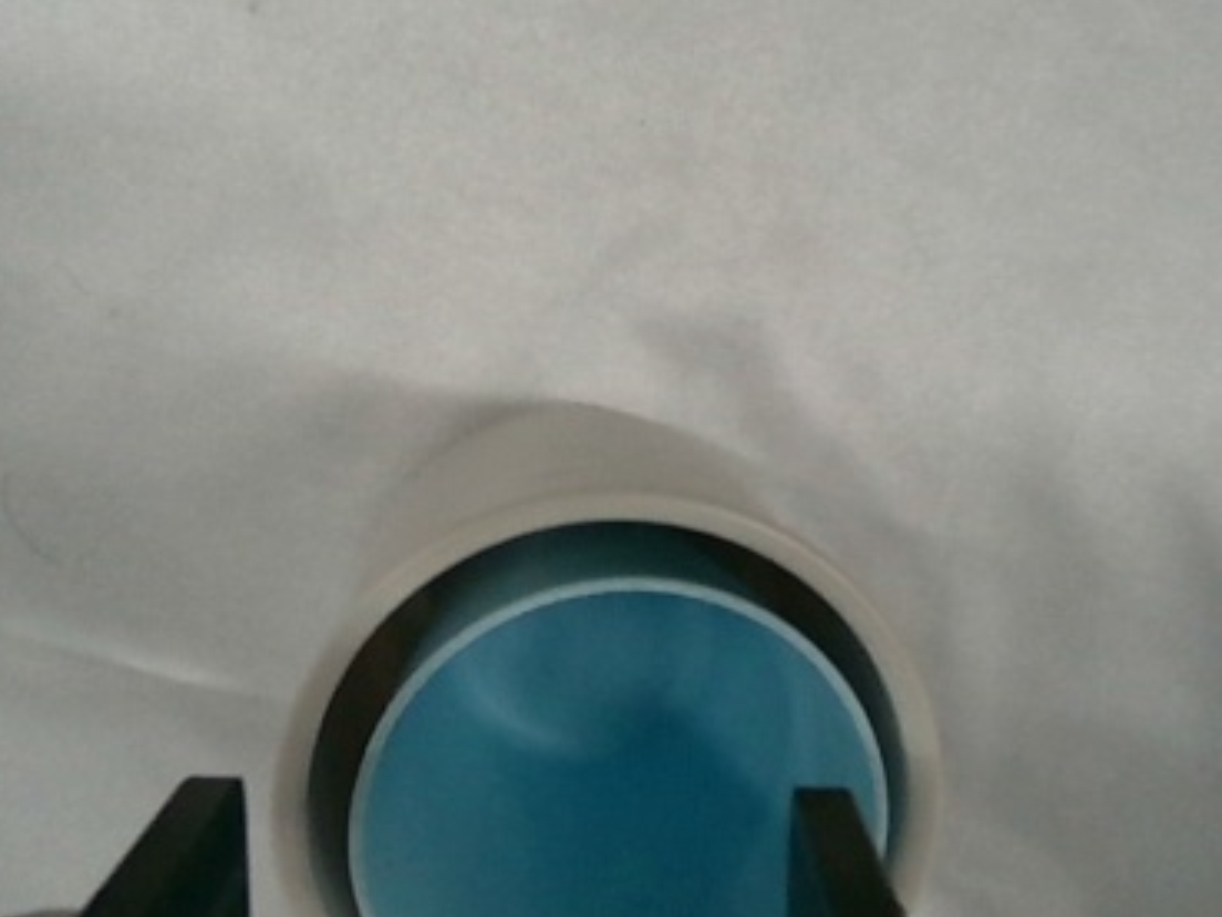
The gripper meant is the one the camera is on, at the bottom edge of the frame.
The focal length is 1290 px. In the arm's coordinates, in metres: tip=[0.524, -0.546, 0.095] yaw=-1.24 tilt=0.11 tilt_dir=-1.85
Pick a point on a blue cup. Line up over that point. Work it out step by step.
Blue cup: pixel (606, 722)
Spot straight below the gripper: (505, 652)
Offset right in the picture: about 0.019 m
Offset up in the picture: about -0.014 m
Picture right, in the arm's axes = (cos(yaw), sin(yaw)) = (cos(-1.24), sin(-1.24)) = (0.325, -0.946)
Picture up, in the arm's axes = (-sin(yaw), cos(yaw)) = (0.946, 0.325)
Move = offset right * picture right + offset up * picture up = 0.019 * (0.325, -0.946) + (-0.014) * (0.946, 0.325) = (-0.007, -0.023) m
Goal = tip + move = (0.524, -0.546) + (-0.007, -0.023) = (0.517, -0.569) m
Distance to move = sqrt((-0.007)^2 + (-0.023)^2) = 0.024 m
Lined up to begin with (within 0.02 m)? 0.024 >= 0.02, so no
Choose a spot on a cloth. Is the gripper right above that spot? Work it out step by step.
Cloth: pixel (997, 54)
Spot straight below the gripper: (505, 652)
Offset right in the picture: about 0.098 m
Offset up in the picture: about 0.111 m
Picture right, in the arm's axes = (cos(yaw), sin(yaw)) = (cos(-1.24), sin(-1.24)) = (0.325, -0.946)
Picture up, in the arm's axes = (-sin(yaw), cos(yaw)) = (0.946, 0.325)
Move = offset right * picture right + offset up * picture up = 0.098 * (0.325, -0.946) + 0.111 * (0.946, 0.325) = (0.137, -0.057) m
Goal = tip + move = (0.524, -0.546) + (0.137, -0.057) = (0.661, -0.603) m
Distance to move = sqrt(0.137^2 + (-0.057)^2) = 0.148 m
Lined up (within 0.02 m)? 0.148 >= 0.02, so no
